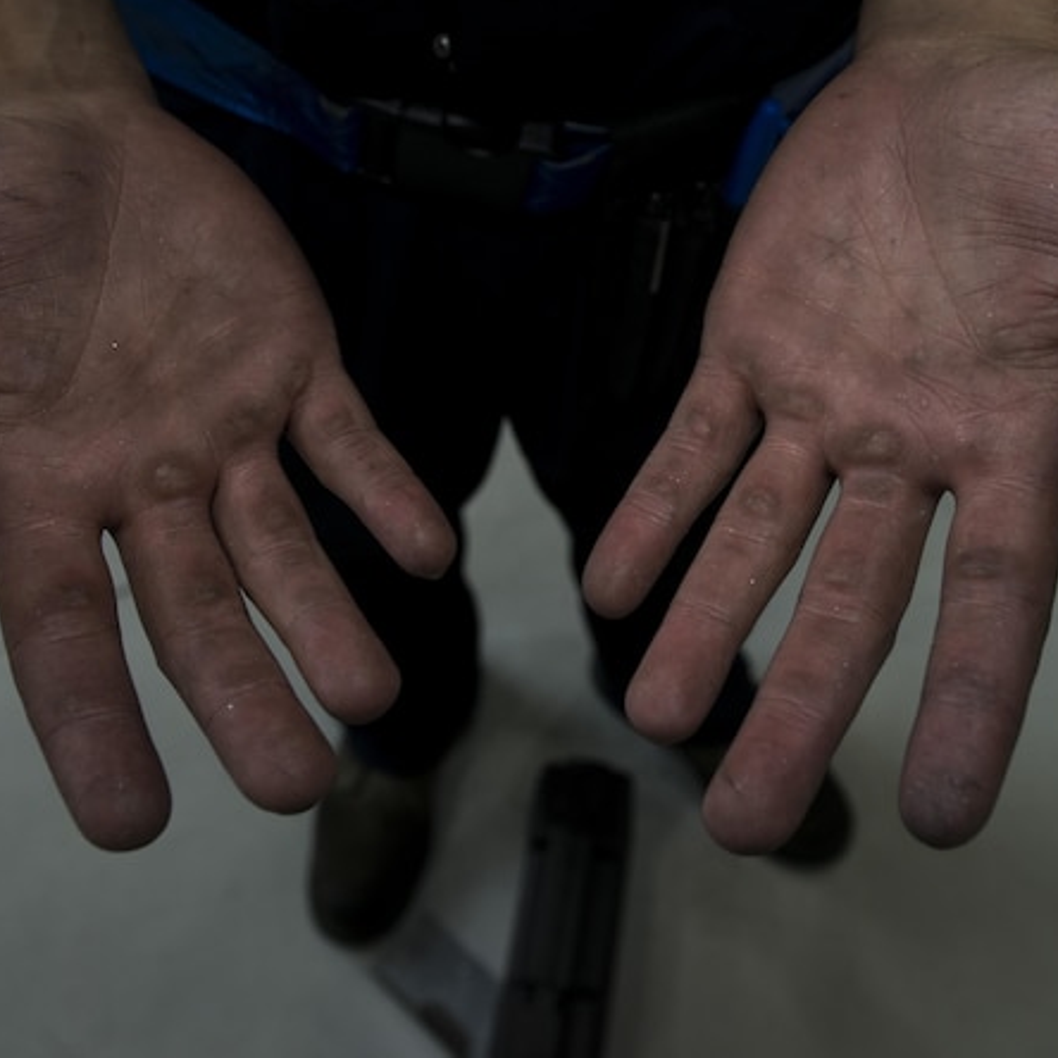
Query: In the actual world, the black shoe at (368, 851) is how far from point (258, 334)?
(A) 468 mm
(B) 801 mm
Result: B
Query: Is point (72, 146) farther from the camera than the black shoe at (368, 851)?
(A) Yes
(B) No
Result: B
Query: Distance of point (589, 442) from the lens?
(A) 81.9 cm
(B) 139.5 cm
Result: B
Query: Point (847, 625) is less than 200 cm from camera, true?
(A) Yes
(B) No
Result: A
